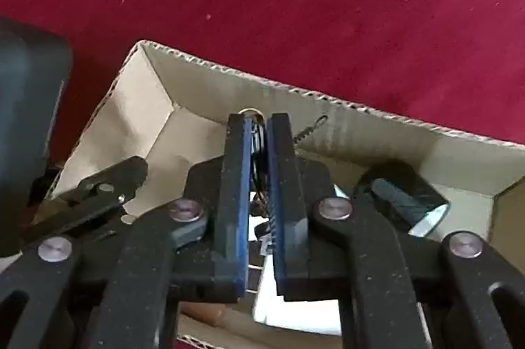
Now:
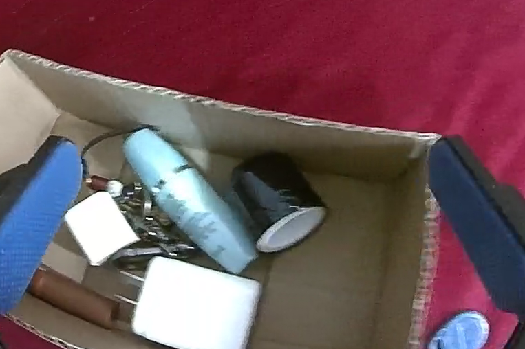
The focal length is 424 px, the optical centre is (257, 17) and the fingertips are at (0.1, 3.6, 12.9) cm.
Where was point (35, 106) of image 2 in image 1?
[154, 99]
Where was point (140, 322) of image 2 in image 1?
[260, 311]
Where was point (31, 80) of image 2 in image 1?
[156, 72]
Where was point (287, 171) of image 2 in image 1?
[412, 180]
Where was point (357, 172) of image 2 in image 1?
[468, 185]
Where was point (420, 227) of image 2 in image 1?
out of view
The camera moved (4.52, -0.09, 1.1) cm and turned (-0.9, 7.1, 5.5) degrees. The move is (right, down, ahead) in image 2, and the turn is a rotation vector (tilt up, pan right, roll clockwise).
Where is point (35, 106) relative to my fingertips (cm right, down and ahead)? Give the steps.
Same point in image 1: (154, 99)
Lens distortion: too large to triangulate
Estimated depth ≈ 21.9 cm
Right of the camera ≈ -13.0 cm
Down from the camera ≈ 5.2 cm
Offset = (right, down, depth) − fingertips = (-13.0, 5.2, 21.9) − (0.1, 3.6, 12.9) = (-13.1, 1.6, 9.0) cm
Between the fingers? no
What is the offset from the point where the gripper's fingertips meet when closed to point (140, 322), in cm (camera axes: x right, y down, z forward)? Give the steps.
Same point in image 1: (260, 311)
Lens distortion: too large to triangulate
Estimated depth ≈ 14.7 cm
Right of the camera ≈ -5.2 cm
Down from the camera ≈ 13.6 cm
Offset = (right, down, depth) − fingertips = (-5.2, 13.6, 14.7) − (0.1, 3.6, 12.9) = (-5.3, 10.0, 1.8) cm
Between the fingers? no
